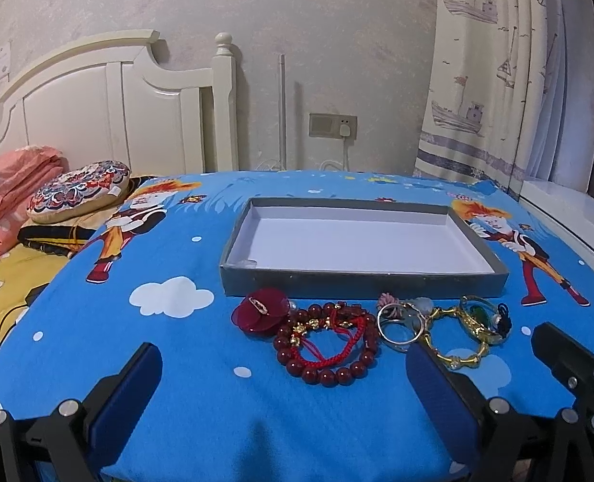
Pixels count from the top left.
Question: What's the distance from my viewpoint to the point at column 364, row 244?
Answer: 35.2 cm.

Question: Is the point at column 504, row 132 or is the grey tray located at column 362, row 283 the farther one from the camera?
Answer: The point at column 504, row 132.

Question: So how far away from us is the point at column 221, row 100 in this picture?
Answer: 92.1 cm.

Question: How much is the distance from the grey tray located at column 362, row 283 to the point at column 364, row 244?
Answer: 10.7 cm.

